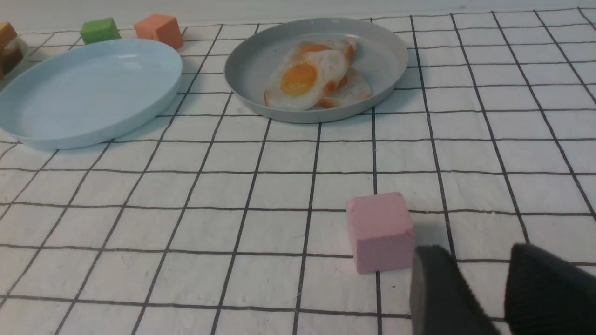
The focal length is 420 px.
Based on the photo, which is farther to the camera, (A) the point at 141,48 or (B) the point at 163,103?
(A) the point at 141,48

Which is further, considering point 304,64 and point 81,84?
point 81,84

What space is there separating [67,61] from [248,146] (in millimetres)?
280

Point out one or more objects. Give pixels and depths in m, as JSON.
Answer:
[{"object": "grey plate", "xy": [251, 70], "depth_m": 0.467}, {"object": "fried eggs", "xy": [302, 79], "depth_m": 0.409}, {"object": "bare pale blue plate", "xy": [92, 92], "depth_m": 0.462}, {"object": "pink cube", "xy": [380, 230], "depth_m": 0.245}]

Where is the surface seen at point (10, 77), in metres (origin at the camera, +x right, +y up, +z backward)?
(-0.346, 0.115, -0.494)

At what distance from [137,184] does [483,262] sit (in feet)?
0.88

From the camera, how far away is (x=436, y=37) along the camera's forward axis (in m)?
0.49

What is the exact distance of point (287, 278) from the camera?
10.68 inches

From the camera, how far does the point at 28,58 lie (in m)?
0.53

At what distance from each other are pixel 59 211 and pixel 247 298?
180 mm

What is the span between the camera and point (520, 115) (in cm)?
37.0

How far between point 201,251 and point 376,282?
0.398ft

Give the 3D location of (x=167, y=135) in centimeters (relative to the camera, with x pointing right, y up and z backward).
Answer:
(-13.0, 3.7, -39.5)

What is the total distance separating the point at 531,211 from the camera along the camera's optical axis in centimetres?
29.3

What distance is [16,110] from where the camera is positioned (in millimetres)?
442

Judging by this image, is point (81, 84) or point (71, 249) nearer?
point (71, 249)

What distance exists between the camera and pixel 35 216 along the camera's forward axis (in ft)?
1.09

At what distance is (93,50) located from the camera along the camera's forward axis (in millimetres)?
504
